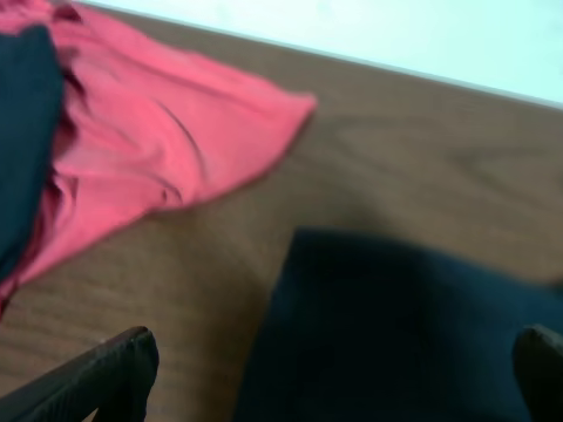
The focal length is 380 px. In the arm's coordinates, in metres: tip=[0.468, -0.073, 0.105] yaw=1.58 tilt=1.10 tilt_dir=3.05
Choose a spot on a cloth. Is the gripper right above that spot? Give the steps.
Cloth: pixel (178, 124)
Spot straight below the gripper: (292, 414)
Error right in the image ≈ -0.093 m
Error up in the image ≈ 0.177 m
Image right, in the arm's axes = (cos(yaw), sin(yaw)) = (cos(1.58), sin(1.58)) = (-0.009, 1.000)
Image up, in the arm's axes = (-sin(yaw), cos(yaw)) = (-1.000, -0.009)
Move = error right × image right + error up × image up = -0.093 × (-0.009, 1.000) + 0.177 × (-1.000, -0.009) = (-0.176, -0.095) m
Target = tip + move = (0.468, -0.073) + (-0.176, -0.095) = (0.292, -0.168) m
Distance to move = √((-0.176)² + (-0.095)²) = 0.200 m
Lined up (within 0.02 m)? 0.200 ≥ 0.02, so no
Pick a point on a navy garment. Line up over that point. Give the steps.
Navy garment: pixel (9, 74)
Spot straight below the gripper: (292, 414)
Error right in the image ≈ -0.198 m
Error up in the image ≈ 0.186 m
Image right, in the arm's axes = (cos(yaw), sin(yaw)) = (cos(1.58), sin(1.58)) = (-0.009, 1.000)
Image up, in the arm's axes = (-sin(yaw), cos(yaw)) = (-1.000, -0.009)
Move = error right × image right + error up × image up = -0.198 × (-0.009, 1.000) + 0.186 × (-1.000, -0.009) = (-0.184, -0.200) m
Target = tip + move = (0.468, -0.073) + (-0.184, -0.200) = (0.284, -0.273) m
Distance to move = √((-0.184)² + (-0.200)²) = 0.272 m
Lined up before moving (within 0.02 m)? 0.272 ≥ 0.02, so no
